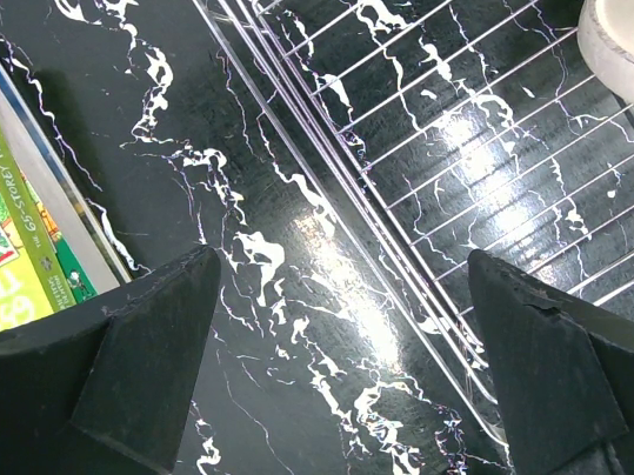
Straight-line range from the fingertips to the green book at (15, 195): 251 mm.
